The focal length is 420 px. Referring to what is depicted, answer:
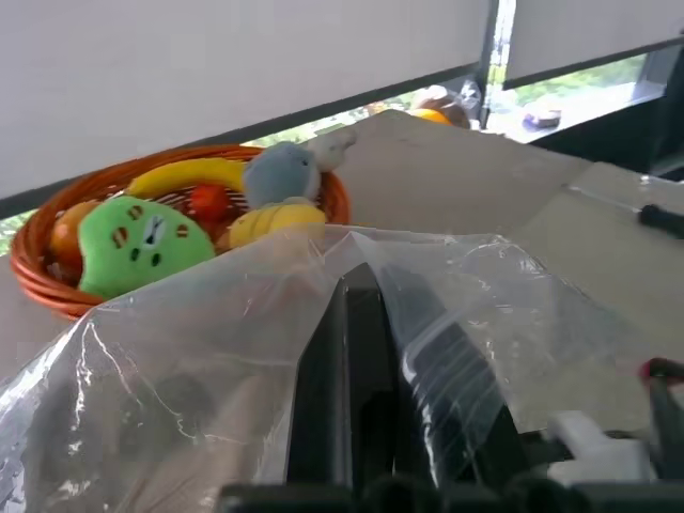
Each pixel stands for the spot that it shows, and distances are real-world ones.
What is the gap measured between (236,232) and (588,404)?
283mm

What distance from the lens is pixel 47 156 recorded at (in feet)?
1.762

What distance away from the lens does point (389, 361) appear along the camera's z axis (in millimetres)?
68

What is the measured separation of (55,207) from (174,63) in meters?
0.321

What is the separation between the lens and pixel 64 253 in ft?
1.074

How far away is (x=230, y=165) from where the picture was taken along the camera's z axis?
438mm

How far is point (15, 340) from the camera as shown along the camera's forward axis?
330 mm

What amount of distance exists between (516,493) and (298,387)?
35 millimetres

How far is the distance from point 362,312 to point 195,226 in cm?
28.5

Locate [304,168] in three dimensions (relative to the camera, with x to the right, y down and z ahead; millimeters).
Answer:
(-34, -81, 385)

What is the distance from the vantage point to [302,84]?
74.3cm

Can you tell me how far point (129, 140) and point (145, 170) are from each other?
18.7 cm

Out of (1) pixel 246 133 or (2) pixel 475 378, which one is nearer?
(2) pixel 475 378

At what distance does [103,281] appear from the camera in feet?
0.936

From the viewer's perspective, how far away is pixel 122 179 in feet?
1.414

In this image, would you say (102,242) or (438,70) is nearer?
(102,242)

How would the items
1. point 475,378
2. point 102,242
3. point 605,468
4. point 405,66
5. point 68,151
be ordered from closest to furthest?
point 475,378 < point 605,468 < point 102,242 < point 68,151 < point 405,66

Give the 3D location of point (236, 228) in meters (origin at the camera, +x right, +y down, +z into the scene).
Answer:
(-0.090, -0.025, 0.363)

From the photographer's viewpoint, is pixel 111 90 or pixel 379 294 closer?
pixel 379 294

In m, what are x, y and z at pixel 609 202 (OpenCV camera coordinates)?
(0.310, -0.063, 0.482)

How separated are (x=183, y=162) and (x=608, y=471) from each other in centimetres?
41.9

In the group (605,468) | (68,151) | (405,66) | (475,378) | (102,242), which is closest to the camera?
(475,378)

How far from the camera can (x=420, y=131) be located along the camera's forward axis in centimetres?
69.2
